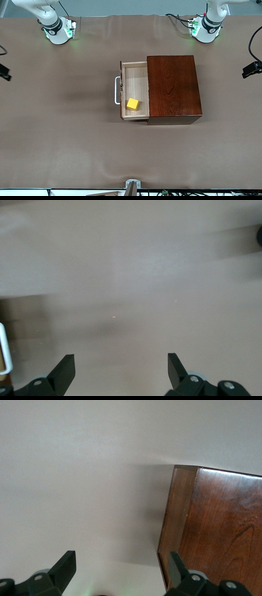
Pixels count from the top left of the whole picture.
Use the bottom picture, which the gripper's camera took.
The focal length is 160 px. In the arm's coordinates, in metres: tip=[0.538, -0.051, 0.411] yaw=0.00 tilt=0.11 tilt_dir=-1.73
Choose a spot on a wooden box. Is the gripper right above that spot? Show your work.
Wooden box: at (216, 530)
Where the gripper would land: (131, 494)
Error right in the picture ≈ 0.207 m
Error up in the picture ≈ -0.057 m
Picture right, in the arm's axes = (cos(yaw), sin(yaw)) = (cos(0.00), sin(0.00)) = (1.000, 0.000)
Picture up, in the arm's axes = (-sin(yaw), cos(yaw)) = (0.000, 1.000)
Move = error right · picture right + error up · picture up = 0.207 · (1.000, 0.000) + (-0.057) · (0.000, 1.000) = (0.207, -0.057) m
New position = tip + move = (0.538, -0.051) + (0.207, -0.057) = (0.745, -0.108) m
Length of the move = √(0.207² + (-0.057)²) = 0.215 m
Lined up (within 0.02 m)? 0.215 ≥ 0.02, so no
